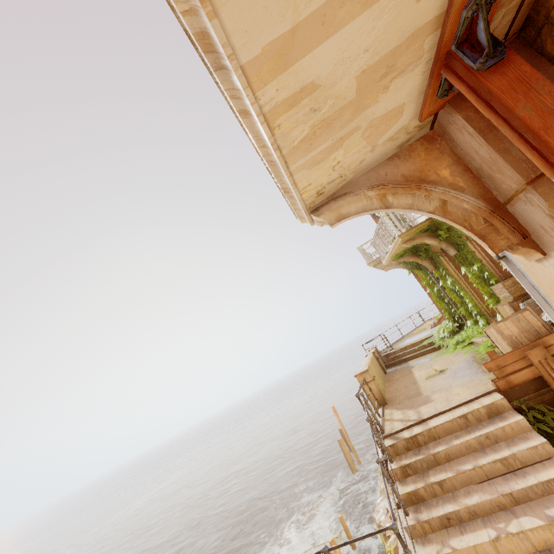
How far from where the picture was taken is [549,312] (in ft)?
6.84

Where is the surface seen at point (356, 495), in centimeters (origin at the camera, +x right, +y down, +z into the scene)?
(625, 1726, 2188)

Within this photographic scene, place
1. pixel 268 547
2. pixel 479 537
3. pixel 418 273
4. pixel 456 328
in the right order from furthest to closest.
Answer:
pixel 268 547
pixel 418 273
pixel 456 328
pixel 479 537

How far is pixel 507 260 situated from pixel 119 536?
70.7 m

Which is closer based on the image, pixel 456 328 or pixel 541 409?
pixel 541 409

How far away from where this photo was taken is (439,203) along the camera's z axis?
192 cm

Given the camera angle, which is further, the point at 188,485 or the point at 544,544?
the point at 188,485

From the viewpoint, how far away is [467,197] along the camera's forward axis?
5.98 feet

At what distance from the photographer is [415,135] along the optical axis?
1956mm

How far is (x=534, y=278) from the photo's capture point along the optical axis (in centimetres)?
190

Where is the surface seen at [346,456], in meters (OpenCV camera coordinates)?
(5.96, 15.37, 23.70)

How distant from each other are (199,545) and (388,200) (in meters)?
38.8

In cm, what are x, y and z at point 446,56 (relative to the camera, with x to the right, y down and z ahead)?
(84, -110, 138)

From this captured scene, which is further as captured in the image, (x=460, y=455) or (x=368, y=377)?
(x=368, y=377)

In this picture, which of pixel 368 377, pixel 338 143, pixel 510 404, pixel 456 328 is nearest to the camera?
pixel 338 143

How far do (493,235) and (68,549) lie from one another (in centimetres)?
9473

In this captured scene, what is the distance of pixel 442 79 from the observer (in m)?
1.51

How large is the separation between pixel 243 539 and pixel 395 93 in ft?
110

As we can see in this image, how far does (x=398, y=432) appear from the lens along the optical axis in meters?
6.47

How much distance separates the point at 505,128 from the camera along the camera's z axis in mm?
1300

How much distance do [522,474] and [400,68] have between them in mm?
6123

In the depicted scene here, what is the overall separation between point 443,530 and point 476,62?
244 inches

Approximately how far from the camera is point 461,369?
27.4ft
